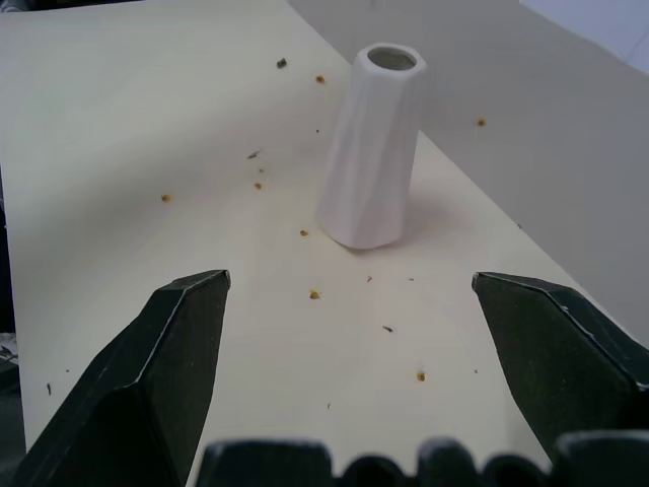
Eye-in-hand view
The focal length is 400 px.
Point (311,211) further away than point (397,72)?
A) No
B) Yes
B
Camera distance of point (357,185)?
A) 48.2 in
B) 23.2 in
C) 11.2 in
C
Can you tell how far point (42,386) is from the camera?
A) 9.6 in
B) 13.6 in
A
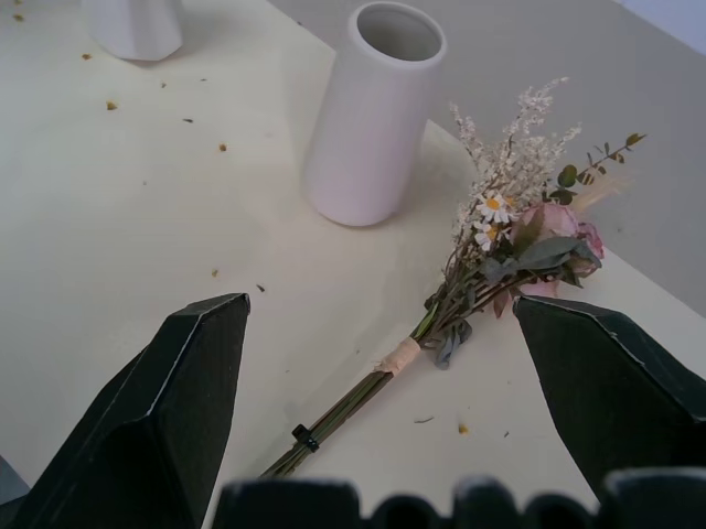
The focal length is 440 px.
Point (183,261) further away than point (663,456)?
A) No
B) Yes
B
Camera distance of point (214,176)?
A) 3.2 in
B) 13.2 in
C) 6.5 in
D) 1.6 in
B
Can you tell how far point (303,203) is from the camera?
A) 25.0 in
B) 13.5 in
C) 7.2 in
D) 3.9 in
B
